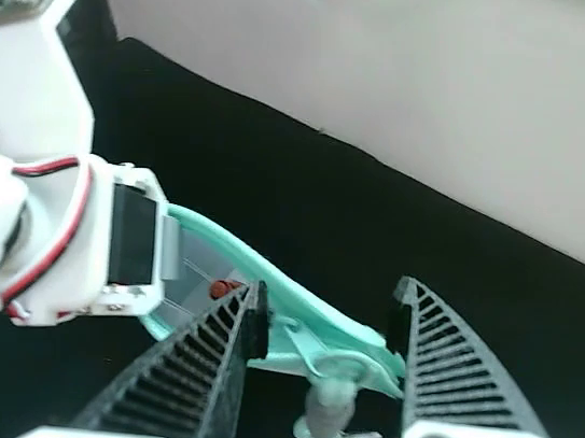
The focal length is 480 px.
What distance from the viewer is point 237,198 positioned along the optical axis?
0.485 metres

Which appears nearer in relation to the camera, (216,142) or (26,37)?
(26,37)

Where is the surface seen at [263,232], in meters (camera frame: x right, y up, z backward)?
(-0.027, -0.013, -0.456)

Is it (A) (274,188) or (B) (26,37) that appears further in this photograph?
(A) (274,188)

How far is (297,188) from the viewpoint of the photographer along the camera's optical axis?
492 millimetres

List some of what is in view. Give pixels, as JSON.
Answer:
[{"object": "pouch", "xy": [300, 323]}]

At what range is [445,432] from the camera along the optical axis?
0.077 metres

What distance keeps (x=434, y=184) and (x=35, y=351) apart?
0.401 meters

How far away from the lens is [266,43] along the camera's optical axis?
0.554 meters

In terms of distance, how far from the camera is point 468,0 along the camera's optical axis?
39.0cm

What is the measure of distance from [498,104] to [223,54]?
340mm

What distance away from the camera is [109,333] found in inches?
15.27

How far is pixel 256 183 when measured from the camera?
1.635 ft

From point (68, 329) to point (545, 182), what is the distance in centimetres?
42.8

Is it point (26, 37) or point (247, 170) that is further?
point (247, 170)

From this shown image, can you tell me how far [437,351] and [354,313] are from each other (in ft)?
1.000

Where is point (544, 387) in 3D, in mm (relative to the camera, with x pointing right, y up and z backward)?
(187, -125, -356)

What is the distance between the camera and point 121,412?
0.280 feet
